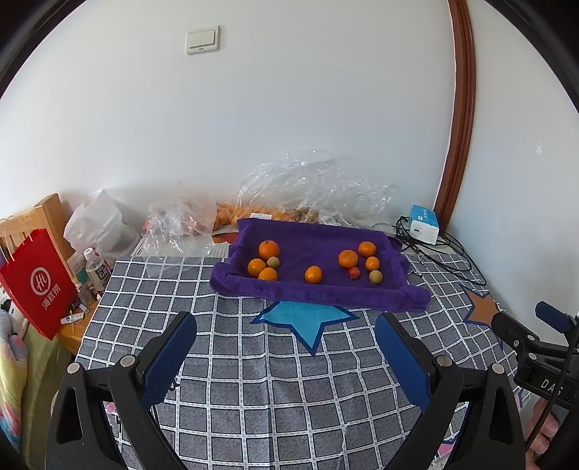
How far is pixel 317,104 from pixel 281,252 (mm)?
=> 402 mm
For the log: distance between pixel 399,143 and pixel 392,255 (mm)?
=> 373 mm
If you measured straight from pixel 236,152 to pixel 247,415 with a ruler, what would you get (mm)?
=> 583 mm
depth check: pixel 399,143 beyond pixel 247,415?
=> yes
Depth estimate for pixel 281,252, please. I need it in mm.
=> 477 mm
How far back from the lens is pixel 236,152 (mm)?
=> 549 mm
Less than 980 mm from the camera: is that where pixel 392,255 is?
=> yes
